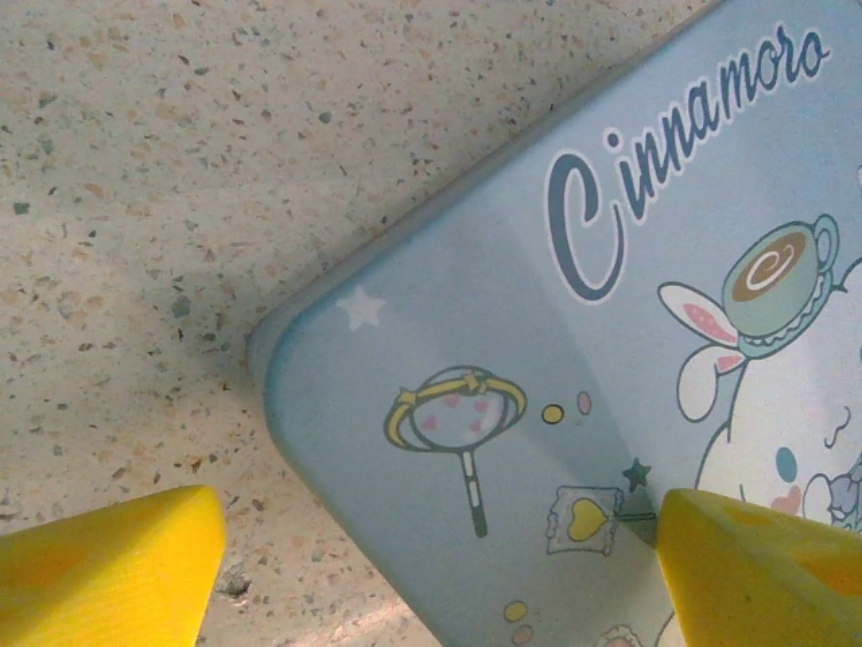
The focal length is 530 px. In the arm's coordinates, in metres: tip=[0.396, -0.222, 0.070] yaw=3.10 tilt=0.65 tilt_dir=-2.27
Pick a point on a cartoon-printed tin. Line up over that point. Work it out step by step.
Cartoon-printed tin: at (614, 320)
Going straight down, the gripper lands at: (438, 515)
Offset right in the picture ≈ 0.023 m
Offset up in the picture ≈ 0.034 m
Picture right, in the arm's axes = (cos(yaw), sin(yaw)) = (cos(3.10), sin(3.10)) = (-0.999, 0.042)
Picture up, in the arm's axes = (-sin(yaw), cos(yaw)) = (-0.042, -0.999)
Move = offset right × picture right + offset up × picture up = 0.023 × (-0.999, 0.042) + 0.034 × (-0.042, -0.999) = (-0.024, -0.033) m
Goal = tip + move = (0.396, -0.222) + (-0.024, -0.033) = (0.372, -0.255) m
Length of the move = √((-0.024)² + (-0.033)²) = 0.041 m
Lined up already (within 0.02 m)? 0.041 ≥ 0.02, so no
